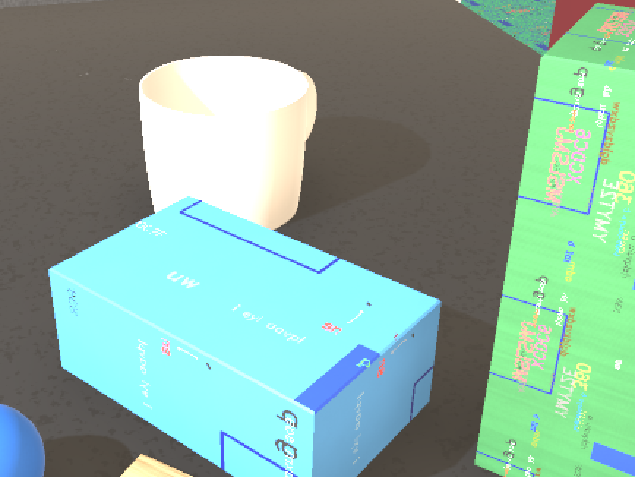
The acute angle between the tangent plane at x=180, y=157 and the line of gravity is 1°.
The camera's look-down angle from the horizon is 31°.
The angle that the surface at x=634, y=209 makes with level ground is 90°.
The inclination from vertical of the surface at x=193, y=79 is 0°.
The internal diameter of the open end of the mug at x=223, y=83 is 4 in.
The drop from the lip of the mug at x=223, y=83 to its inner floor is 3 in.
